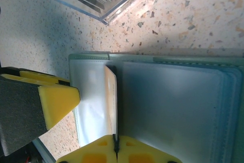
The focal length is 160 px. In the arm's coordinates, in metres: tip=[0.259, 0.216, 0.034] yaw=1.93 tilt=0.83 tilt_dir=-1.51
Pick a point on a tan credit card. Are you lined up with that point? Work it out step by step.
Tan credit card: pixel (111, 99)
Going straight down, the gripper lands at: (142, 129)
Offset right in the picture ≈ -0.021 m
Offset up in the picture ≈ 0.019 m
Picture right, in the arm's axes = (cos(yaw), sin(yaw)) = (cos(1.93), sin(1.93)) = (-0.352, 0.936)
Picture up, in the arm's axes = (-sin(yaw), cos(yaw)) = (-0.936, -0.352)
Move = offset right × picture right + offset up × picture up = -0.021 × (-0.352, 0.936) + 0.019 × (-0.936, -0.352) = (-0.010, -0.026) m
Target = tip + move = (0.259, 0.216) + (-0.010, -0.026) = (0.249, 0.190) m
Distance to move = √((-0.010)² + (-0.026)²) = 0.028 m
Lined up (within 0.02 m)? 0.028 ≥ 0.02, so no
